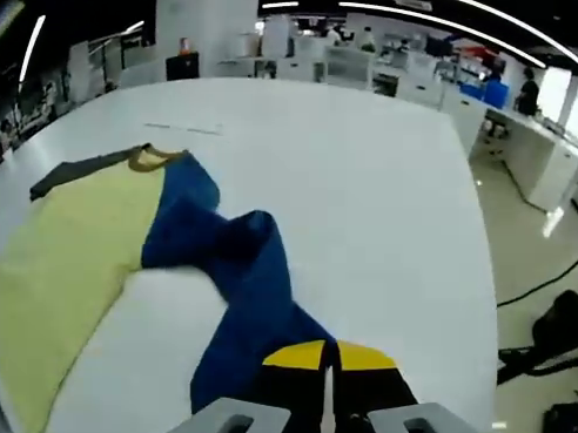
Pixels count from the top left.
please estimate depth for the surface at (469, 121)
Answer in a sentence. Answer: The surface at (469, 121) sits about 1.6 m away.
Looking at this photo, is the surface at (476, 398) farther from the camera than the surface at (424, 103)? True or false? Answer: false
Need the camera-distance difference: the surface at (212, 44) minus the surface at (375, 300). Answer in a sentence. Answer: The surface at (212, 44) is 2.2 m farther back.
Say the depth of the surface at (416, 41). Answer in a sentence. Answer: It's 4.0 m away.
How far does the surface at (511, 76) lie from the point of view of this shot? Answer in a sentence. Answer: That's 2.8 m.
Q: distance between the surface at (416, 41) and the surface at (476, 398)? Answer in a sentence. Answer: I'd say 6.2 m.
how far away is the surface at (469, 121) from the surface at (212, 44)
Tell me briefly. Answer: ~2.9 m
